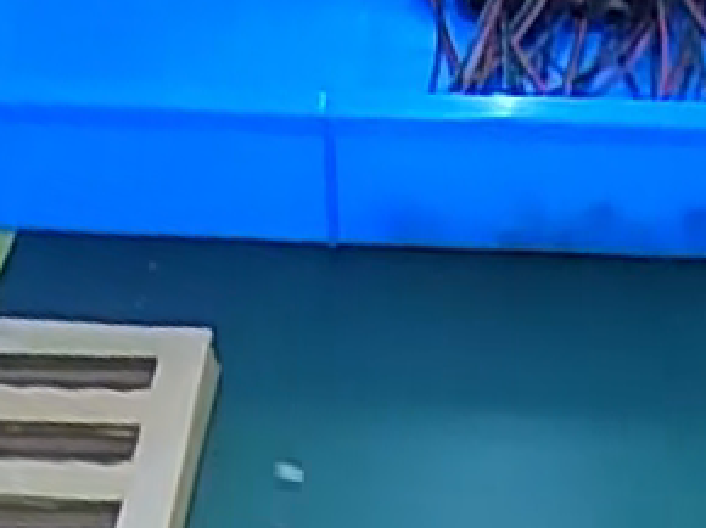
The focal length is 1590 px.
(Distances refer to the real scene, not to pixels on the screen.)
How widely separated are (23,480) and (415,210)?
0.17 meters

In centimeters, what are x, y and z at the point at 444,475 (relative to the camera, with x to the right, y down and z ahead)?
(3.0, 7.0, 52.8)

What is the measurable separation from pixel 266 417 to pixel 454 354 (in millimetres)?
74

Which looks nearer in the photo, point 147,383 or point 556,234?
point 147,383

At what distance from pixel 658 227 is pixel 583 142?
0.191ft

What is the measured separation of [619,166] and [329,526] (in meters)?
0.16

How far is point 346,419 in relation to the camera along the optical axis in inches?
21.49

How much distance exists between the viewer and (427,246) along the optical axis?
1.955 ft

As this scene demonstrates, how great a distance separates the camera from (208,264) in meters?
0.60

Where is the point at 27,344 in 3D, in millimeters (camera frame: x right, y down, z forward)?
(-110, 27, 539)

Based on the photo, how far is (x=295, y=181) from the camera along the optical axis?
569 mm

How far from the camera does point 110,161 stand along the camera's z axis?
0.57 meters

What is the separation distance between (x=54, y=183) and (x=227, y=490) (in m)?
0.14

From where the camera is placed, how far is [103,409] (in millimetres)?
520

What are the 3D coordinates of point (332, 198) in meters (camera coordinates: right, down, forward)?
(-0.007, -0.024, 0.576)

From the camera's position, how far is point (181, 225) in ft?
1.95

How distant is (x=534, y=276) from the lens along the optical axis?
594mm

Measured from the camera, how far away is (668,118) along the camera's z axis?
1.756 feet

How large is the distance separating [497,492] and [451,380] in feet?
0.17
